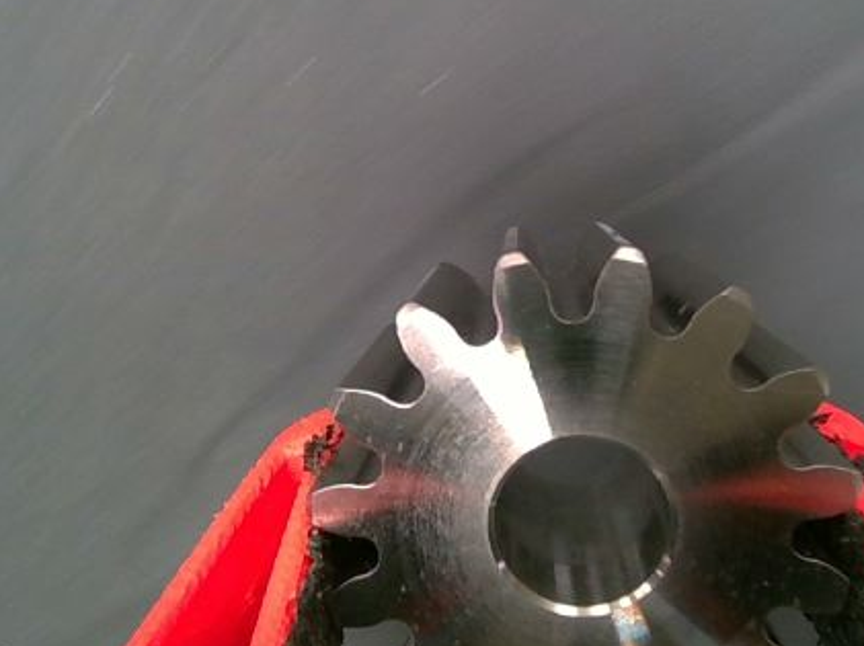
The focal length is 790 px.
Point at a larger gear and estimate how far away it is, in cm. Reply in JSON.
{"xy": [581, 499], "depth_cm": 7.3}
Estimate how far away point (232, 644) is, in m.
0.07
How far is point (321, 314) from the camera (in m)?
0.15
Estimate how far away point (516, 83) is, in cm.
14.4
